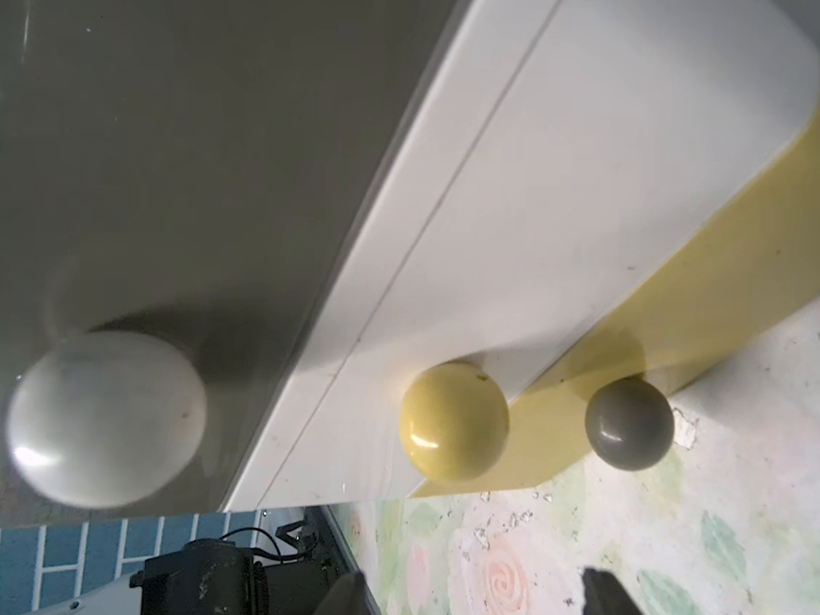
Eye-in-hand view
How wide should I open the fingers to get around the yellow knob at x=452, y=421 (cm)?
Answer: 2.8 cm wide.
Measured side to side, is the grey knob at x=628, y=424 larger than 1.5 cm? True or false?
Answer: true
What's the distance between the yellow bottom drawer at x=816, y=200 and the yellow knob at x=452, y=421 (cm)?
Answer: They're about 9.5 cm apart.
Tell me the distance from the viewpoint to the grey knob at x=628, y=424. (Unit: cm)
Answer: Around 15.7 cm.
